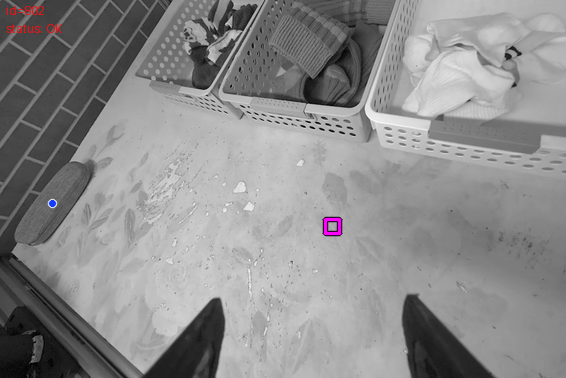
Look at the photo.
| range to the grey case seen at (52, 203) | 18.8in |
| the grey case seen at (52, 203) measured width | 2.5in |
